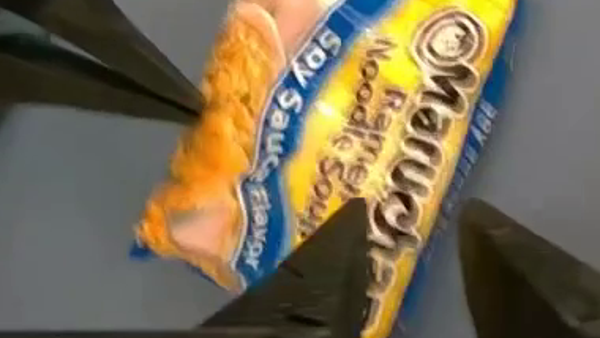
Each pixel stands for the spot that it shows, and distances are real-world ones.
distance from pixel <474, 223> to pixel <540, 56>?
The vector from pixel <474, 223> to pixel <540, 56> has a length of 9 centimetres.

Is pixel <474, 223> more in the foreground than pixel <76, 40>? Reply YES or NO.
YES

Less than 10 centimetres from the camera: is that where pixel <157, 250> is? Reply YES or NO.
NO

quick q: pixel <528, 187> under 7 centimetres from the cam? Reply YES or NO.
NO

Pixel <540, 56>: less than 20 centimetres from camera? Reply YES or NO.
YES

